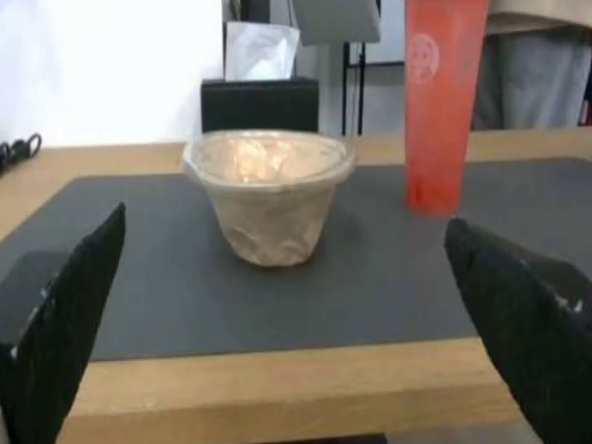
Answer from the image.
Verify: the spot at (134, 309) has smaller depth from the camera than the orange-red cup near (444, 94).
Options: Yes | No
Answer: Yes
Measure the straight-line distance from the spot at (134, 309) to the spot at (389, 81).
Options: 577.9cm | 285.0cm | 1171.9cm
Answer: 285.0cm
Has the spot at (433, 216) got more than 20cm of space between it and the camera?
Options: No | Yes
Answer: Yes
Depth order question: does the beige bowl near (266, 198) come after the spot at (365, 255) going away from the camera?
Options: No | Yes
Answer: No
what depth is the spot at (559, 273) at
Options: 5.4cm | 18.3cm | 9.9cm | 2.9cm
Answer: 9.9cm
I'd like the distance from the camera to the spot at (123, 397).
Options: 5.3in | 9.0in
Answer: 9.0in
